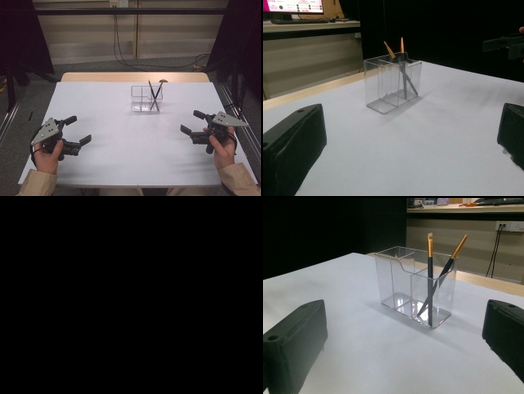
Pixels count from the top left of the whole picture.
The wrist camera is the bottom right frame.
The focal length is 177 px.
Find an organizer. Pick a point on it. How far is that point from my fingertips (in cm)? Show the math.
Where the fingertips would meet: at (403, 309), depth ≈ 11.2 cm
Organizer: at (399, 283), depth ≈ 28.9 cm
Forward = object depth − fingertip depth = 28.9 − 11.2 = 17.7 cm
Right of the fingertips ≈ 0.9 cm
Down from the fingertips ≈ -2.8 cm
Total distance = √(forward² + right² + down²) = √(17.7² + 0.9² + (-2.8)²) = 17.9 cm
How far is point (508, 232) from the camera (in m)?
1.205
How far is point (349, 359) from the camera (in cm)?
24.1
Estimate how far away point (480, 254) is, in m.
1.383
